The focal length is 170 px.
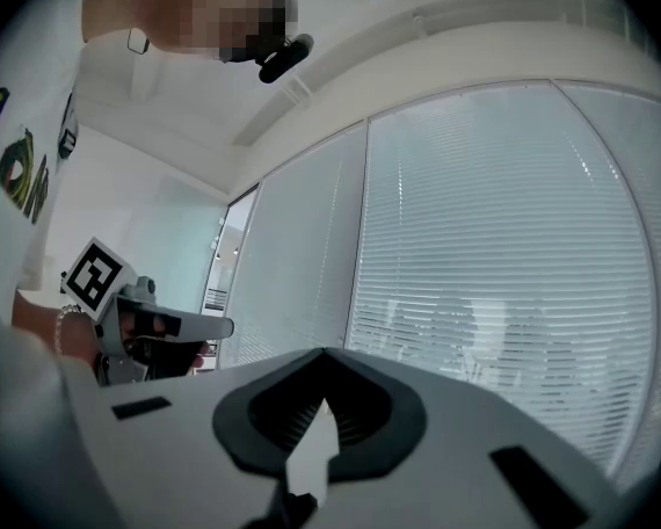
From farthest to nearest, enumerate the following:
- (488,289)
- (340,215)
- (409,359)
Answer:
(340,215)
(409,359)
(488,289)

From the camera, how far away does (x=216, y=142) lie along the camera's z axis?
2017 mm

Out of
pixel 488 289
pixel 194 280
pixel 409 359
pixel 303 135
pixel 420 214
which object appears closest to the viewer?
pixel 488 289

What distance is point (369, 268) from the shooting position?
2.156ft

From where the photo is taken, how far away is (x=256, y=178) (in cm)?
165.6

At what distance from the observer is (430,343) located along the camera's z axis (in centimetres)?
45.4

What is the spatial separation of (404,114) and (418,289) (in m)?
0.952

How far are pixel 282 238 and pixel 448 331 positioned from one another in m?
0.970

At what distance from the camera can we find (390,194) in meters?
0.685

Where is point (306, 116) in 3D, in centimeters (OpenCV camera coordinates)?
(-24.8, -147.9, 144.2)

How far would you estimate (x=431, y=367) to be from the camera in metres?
0.431

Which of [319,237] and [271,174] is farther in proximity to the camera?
[271,174]

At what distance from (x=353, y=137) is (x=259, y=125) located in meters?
1.983

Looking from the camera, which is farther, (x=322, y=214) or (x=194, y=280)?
(x=194, y=280)

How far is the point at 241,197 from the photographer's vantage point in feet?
6.200

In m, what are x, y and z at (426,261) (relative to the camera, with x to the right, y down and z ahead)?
(0.314, -0.010, 0.531)

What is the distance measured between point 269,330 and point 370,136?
48.58 inches

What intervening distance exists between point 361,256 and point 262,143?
7.500ft

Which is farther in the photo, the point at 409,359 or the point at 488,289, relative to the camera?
the point at 409,359

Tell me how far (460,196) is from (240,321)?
4.605 feet

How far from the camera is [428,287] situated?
50.7 cm

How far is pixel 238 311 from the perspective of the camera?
1.181 m

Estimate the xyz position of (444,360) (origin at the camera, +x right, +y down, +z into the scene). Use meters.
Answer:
(0.330, 0.280, 0.416)
